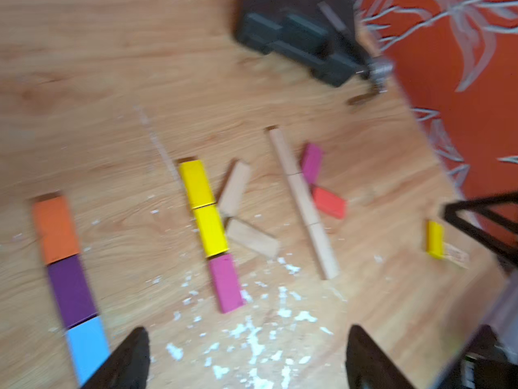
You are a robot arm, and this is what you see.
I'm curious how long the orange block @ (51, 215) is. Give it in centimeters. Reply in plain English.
A ruler laid along the orange block @ (51, 215) would read about 6.0 centimetres.
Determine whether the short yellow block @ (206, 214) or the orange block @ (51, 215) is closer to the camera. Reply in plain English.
Of the short yellow block @ (206, 214) and the orange block @ (51, 215), the shallower in depth is the orange block.
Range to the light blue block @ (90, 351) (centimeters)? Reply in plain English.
Measured from the camera, the light blue block @ (90, 351) is 26.0 centimetres away.
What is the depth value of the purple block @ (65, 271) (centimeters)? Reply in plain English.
The purple block @ (65, 271) has a depth from the camera of 27.3 centimetres.
